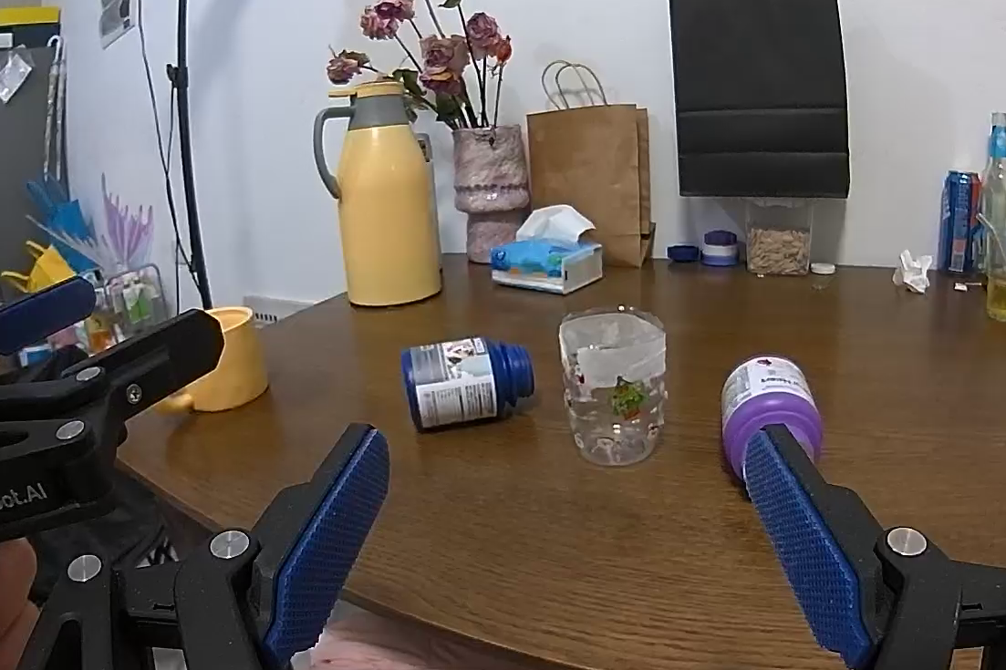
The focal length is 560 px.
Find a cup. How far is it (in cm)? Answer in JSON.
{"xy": [239, 376], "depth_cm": 44.8}
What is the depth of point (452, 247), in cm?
109.9
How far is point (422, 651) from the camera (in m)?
0.357
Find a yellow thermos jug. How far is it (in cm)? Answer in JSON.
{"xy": [381, 187], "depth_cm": 70.7}
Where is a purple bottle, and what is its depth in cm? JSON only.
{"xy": [766, 388], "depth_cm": 32.0}
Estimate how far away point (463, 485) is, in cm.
34.4
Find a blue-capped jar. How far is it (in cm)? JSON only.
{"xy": [467, 380], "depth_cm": 40.0}
